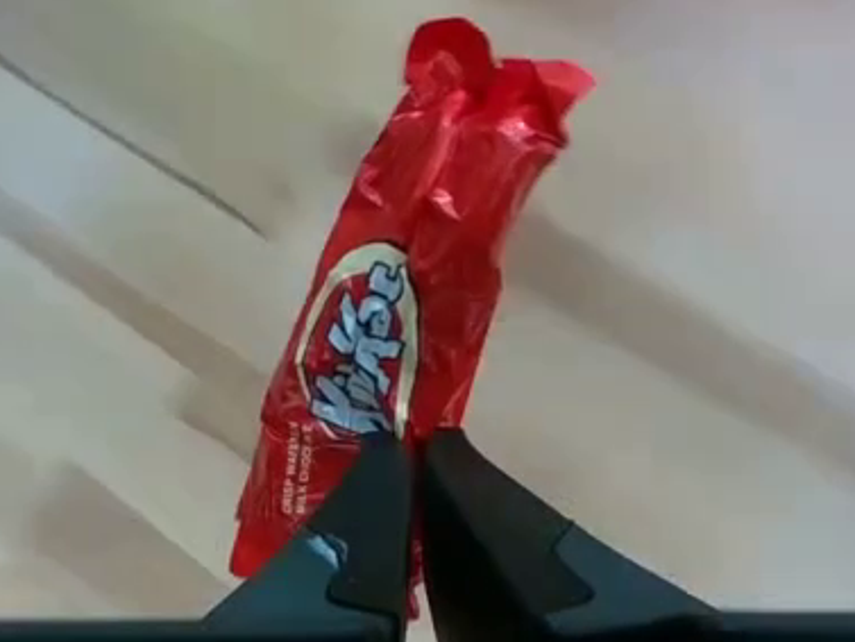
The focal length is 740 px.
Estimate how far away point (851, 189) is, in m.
0.176
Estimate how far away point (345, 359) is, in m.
0.105
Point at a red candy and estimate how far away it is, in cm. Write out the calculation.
Position in the image: (395, 330)
Edge pixels: (312, 282), (482, 351)
Size in the image = √((482 − 312)² + (351 − 282)²) = 183 px
Actual size ≈ 2.6 cm
Depth = focal length × actual size / size in the image = 740 × 2.6 / 183 = 10.5 cm
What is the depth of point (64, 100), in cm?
22.9
